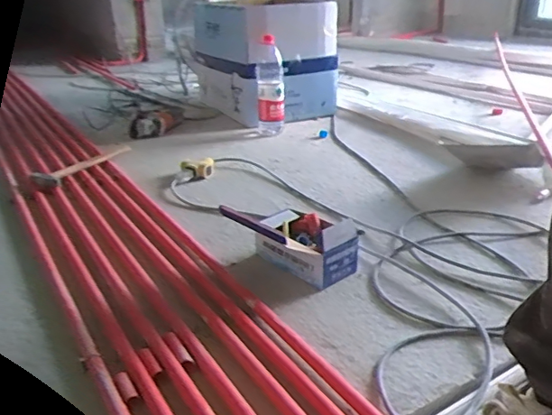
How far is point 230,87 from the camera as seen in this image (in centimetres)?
195.6

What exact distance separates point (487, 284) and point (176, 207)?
70.7 cm

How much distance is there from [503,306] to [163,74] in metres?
2.353

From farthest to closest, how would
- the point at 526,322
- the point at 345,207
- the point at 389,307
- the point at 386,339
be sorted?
the point at 345,207 > the point at 389,307 > the point at 386,339 > the point at 526,322

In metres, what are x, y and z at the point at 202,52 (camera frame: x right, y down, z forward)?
(-0.285, -0.599, 2.032)

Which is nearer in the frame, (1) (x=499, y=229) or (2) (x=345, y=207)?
(1) (x=499, y=229)

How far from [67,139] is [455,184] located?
4.288 feet

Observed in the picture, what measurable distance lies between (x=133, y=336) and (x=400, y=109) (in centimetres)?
137.6

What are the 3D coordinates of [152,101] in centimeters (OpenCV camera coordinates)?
(-55.2, -47.5, 234.9)

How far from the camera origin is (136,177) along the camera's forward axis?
1.443 meters

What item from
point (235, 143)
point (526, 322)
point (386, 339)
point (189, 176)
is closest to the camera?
point (526, 322)

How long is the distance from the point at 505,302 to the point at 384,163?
70.3cm

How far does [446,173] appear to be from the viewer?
1.428 m

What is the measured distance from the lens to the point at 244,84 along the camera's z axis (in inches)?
72.85

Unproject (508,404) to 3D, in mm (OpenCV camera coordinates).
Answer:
(226, 192, 511)

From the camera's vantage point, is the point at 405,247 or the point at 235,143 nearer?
the point at 405,247

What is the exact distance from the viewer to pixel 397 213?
118.4 centimetres

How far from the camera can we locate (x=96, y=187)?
1.395 metres

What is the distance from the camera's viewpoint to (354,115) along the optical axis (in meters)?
2.037

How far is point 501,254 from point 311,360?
483 millimetres

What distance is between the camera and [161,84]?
2.642m

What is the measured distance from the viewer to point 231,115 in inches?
78.42

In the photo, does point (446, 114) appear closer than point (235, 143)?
No
